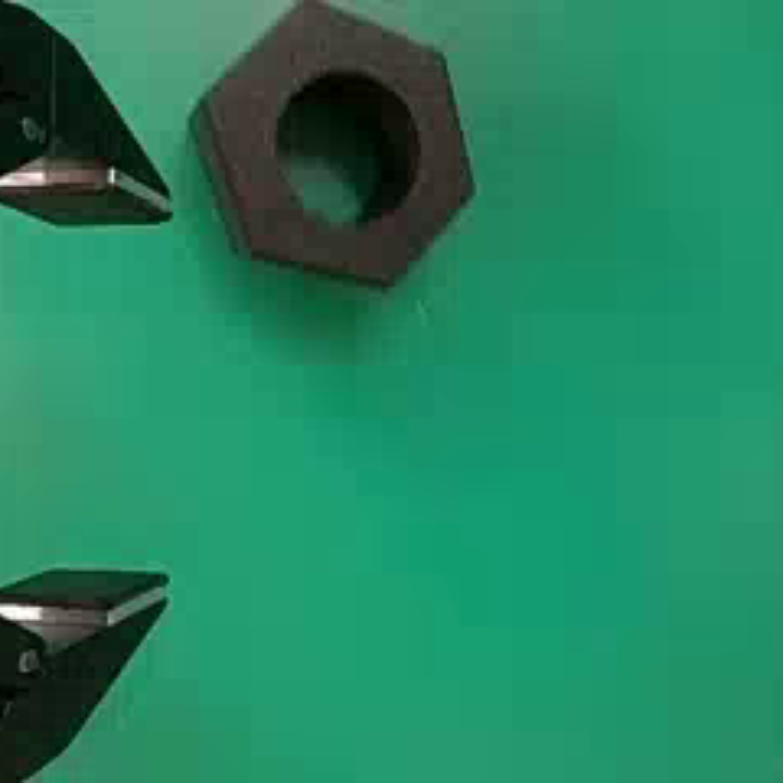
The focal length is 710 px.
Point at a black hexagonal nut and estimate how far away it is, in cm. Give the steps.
Location: (327, 53)
Edge pixels: (251, 246), (426, 48)
Size in pixels = sqrt((426 - 251)^2 + (246 - 48)^2) = 264 px
Physical size ≈ 9.5 cm
Depth = focal length * physical size / size in pixels = 710 * 9.5 / 264 = 25.5 cm
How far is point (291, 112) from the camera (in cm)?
28.3
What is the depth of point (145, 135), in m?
0.26
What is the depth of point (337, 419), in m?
0.31
